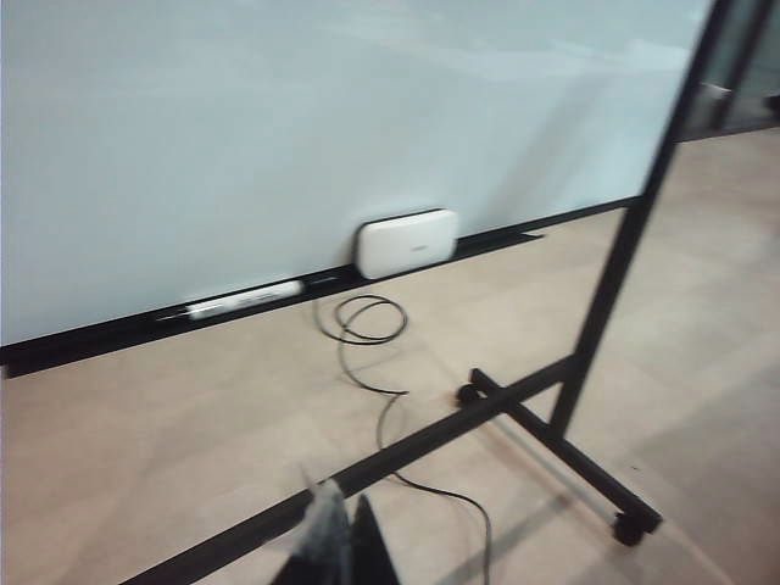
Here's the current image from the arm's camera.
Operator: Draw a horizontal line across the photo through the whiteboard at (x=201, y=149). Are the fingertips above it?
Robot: No.
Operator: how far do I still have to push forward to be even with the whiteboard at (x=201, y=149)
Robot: Close to 0.376 meters.
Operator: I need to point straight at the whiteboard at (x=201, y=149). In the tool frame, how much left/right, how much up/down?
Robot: Move 0.153 meters left and 0.034 meters down.
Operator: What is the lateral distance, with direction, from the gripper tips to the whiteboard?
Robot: It comes to 0.153 meters left.
